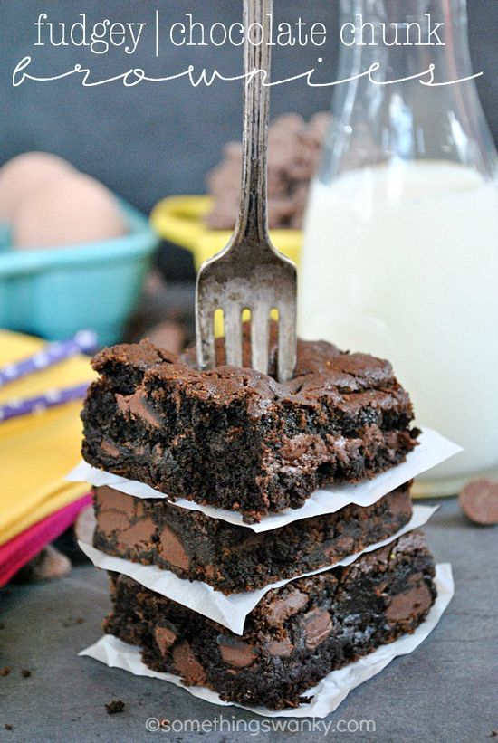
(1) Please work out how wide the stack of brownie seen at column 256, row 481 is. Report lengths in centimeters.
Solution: Just about 9.4 centimeters.
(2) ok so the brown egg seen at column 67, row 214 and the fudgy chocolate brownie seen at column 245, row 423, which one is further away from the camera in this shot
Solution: The brown egg.
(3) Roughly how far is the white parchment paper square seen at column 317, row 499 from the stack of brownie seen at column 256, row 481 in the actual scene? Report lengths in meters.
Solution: About 0.022 meters, straight-line.
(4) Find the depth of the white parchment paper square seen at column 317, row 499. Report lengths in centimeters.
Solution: The depth is 40.1 centimeters.
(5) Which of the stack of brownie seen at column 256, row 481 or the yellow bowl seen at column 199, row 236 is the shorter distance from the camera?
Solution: Should be the stack of brownie.
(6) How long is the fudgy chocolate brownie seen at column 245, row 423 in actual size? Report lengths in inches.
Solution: About 3.5 inches, I think.
